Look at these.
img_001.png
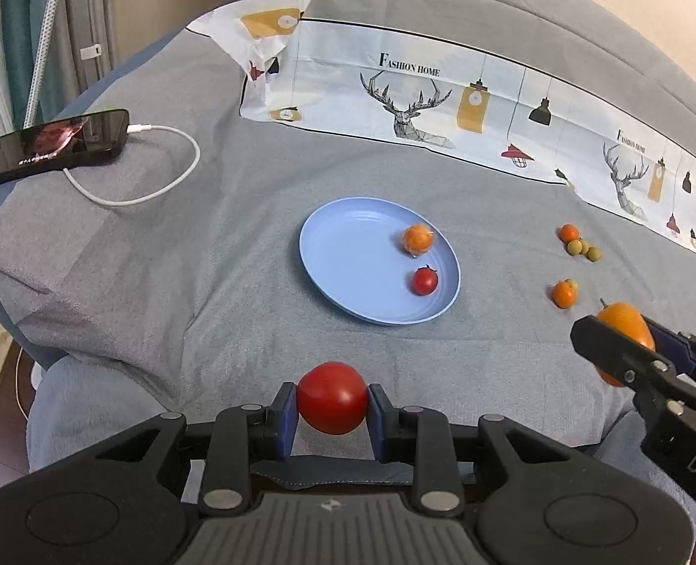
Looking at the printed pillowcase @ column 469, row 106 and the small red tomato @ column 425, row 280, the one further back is the printed pillowcase.
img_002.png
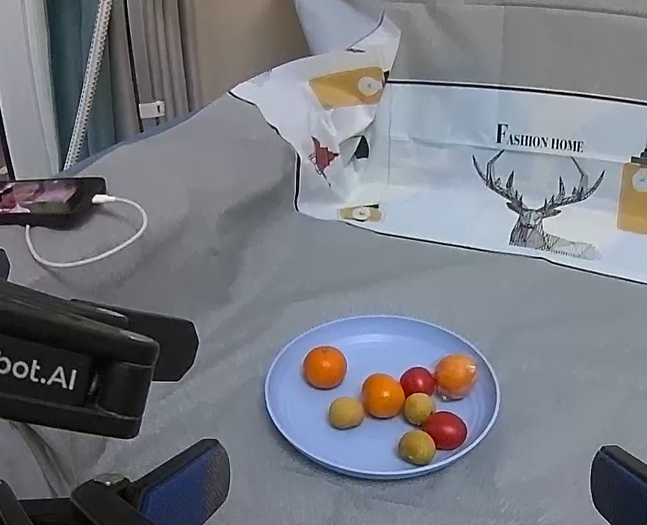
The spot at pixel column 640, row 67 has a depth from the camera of 25.3 inches.
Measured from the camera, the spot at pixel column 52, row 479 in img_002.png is 14.9 inches away.
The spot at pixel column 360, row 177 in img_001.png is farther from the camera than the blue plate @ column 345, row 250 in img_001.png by 3.9 inches.
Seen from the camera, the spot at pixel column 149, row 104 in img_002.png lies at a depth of 38.8 inches.
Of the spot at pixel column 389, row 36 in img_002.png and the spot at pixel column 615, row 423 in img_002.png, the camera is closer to the spot at pixel column 615, row 423 in img_002.png.
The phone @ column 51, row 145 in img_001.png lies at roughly 9.1 inches from the camera.
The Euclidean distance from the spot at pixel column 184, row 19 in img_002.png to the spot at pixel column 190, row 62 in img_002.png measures 3.9 inches.
